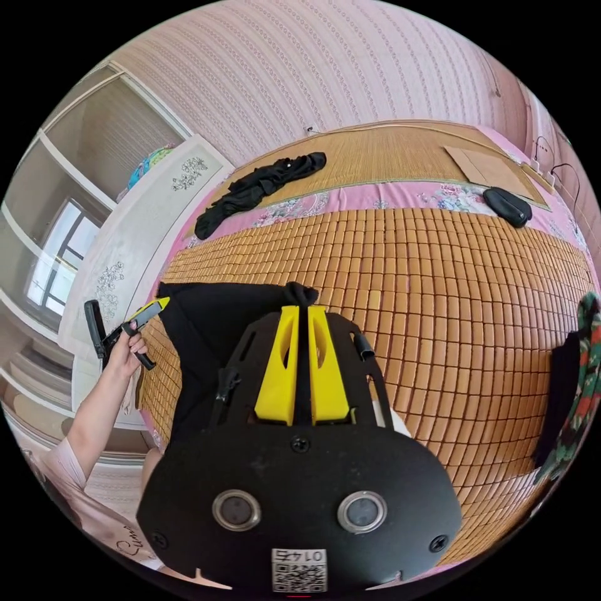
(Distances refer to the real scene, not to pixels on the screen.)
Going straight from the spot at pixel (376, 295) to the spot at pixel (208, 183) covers 1450 millimeters.
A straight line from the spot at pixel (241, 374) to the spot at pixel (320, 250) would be 313 millimeters long.
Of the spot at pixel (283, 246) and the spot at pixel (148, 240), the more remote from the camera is the spot at pixel (148, 240).
